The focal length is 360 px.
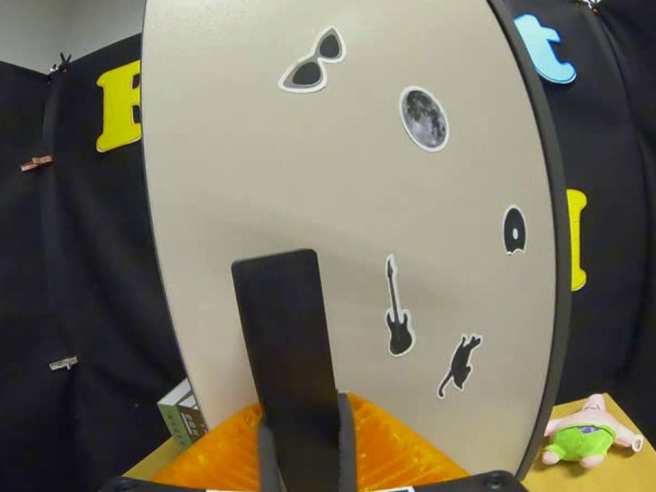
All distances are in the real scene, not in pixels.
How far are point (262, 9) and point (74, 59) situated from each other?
1039 mm

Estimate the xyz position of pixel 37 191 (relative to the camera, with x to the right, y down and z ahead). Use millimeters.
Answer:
(-766, -161, 695)

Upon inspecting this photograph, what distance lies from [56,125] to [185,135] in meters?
0.923

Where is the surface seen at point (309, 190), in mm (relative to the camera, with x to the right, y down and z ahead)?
(-7, -22, 125)

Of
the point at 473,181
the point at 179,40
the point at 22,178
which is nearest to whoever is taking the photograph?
the point at 179,40

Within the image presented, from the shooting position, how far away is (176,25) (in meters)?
0.103

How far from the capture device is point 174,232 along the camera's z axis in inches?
4.29

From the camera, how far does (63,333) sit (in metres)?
0.731

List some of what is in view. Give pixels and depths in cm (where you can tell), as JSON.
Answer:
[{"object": "flat black door handle", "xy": [286, 361], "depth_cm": 11.0}, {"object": "small pink-and-green plush toy", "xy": [582, 436]}]

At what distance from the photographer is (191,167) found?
110 millimetres

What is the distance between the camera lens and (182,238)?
11.0cm

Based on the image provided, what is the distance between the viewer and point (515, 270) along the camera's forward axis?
15.5cm

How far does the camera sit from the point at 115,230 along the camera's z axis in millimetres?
717

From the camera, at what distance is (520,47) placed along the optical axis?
0.143 metres

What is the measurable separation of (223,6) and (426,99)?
0.097m

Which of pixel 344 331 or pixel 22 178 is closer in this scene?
pixel 344 331

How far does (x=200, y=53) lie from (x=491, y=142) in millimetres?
132
